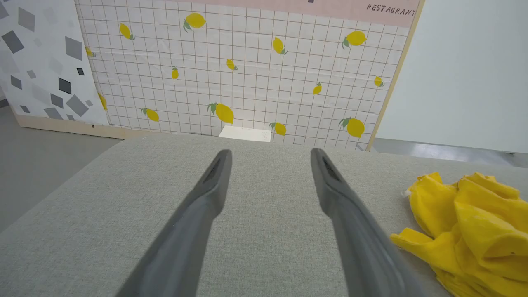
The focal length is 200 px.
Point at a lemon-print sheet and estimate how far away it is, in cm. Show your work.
Location: (204, 67)
Edge pixels: (90, 62), (392, 80)
Apparent span = √((392 - 90)² + (80 - 62)²) = 303 px
True span ≈ 122.5 cm
Distance = focal length × true span / apparent span = 200 × 122.5 / 303 = 80.9 cm
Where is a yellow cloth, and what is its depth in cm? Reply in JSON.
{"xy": [470, 213], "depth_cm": 17.2}
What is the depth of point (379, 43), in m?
0.718
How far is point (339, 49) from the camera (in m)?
0.736
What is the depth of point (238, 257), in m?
0.191
